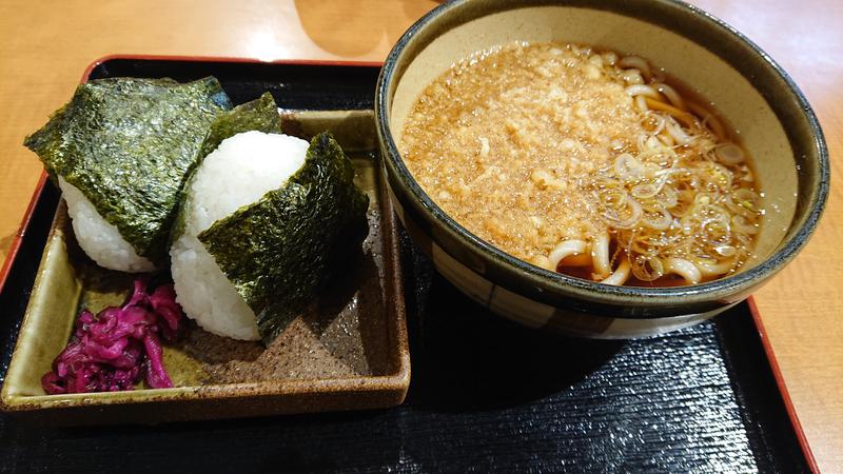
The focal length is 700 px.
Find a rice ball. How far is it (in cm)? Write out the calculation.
Location: (216, 202)
Edges: (197, 322), (254, 131)
Apparent size = √((254 - 197)² + (322 - 131)²) = 199 px
True size ≈ 7.7 cm
Distance from the camera = focal length × true size / apparent size = 700 × 7.7 / 199 = 27.1 cm
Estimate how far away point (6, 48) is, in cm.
37.0
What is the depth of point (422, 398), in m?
0.26
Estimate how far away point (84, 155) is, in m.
0.27
